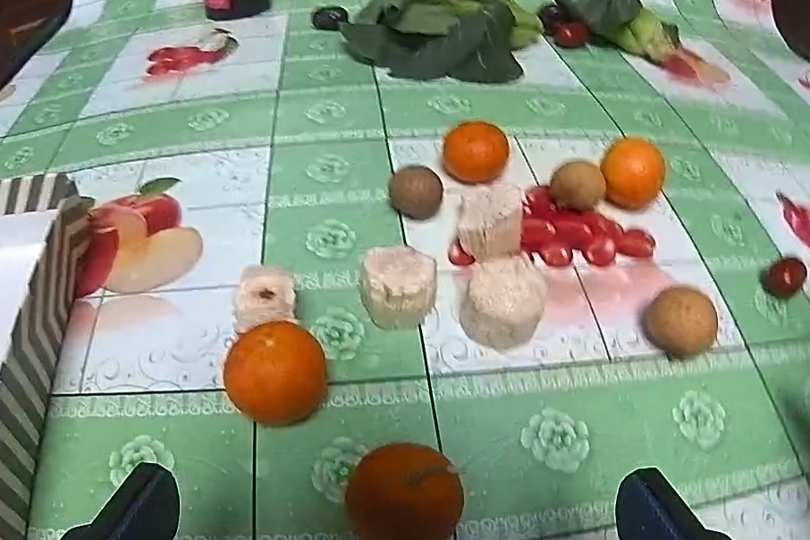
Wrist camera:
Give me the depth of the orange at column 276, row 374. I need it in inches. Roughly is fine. Its depth is about 6 in.
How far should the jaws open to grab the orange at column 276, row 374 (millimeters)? About 31 mm.
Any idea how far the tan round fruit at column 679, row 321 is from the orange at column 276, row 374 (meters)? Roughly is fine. It comes to 0.14 m.
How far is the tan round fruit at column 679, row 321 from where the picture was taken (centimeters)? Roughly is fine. I'd say 18 cm.
